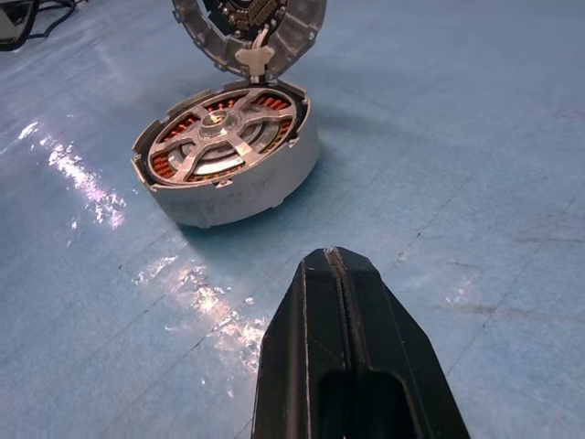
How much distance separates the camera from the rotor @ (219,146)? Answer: It's about 17.9 cm away.
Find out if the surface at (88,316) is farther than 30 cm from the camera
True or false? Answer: False
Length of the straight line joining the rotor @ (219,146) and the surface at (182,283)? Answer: Straight line: 6.8 cm.
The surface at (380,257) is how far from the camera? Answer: It's roughly 14.7 cm from the lens.
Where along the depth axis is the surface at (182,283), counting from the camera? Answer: Estimated at 16.3 cm.
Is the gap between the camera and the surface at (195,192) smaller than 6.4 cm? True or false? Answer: False
